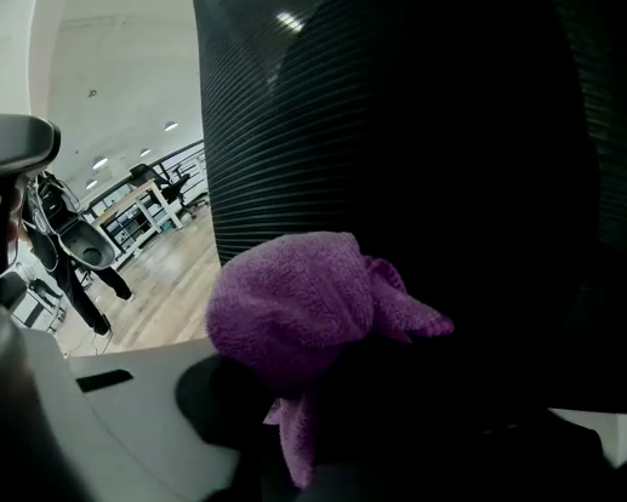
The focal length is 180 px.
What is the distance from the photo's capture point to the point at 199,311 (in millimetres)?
969

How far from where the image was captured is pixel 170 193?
7.348ft

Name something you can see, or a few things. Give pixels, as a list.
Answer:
- bunched purple cloth (296, 307)
- mesh (406, 113)

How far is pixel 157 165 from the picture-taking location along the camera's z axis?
7.871ft

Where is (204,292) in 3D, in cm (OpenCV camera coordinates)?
(-71.6, 28.6, 108.4)

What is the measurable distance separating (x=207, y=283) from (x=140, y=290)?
0.976m

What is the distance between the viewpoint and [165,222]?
255.2 centimetres

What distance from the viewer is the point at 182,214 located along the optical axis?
8.679 ft

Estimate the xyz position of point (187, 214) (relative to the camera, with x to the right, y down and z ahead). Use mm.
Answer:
(-2097, -591, 2613)

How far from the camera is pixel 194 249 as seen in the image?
5.247ft

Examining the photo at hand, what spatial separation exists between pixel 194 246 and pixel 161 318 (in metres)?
0.850

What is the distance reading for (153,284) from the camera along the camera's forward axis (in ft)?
4.398

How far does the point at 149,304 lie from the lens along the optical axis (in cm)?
113.3
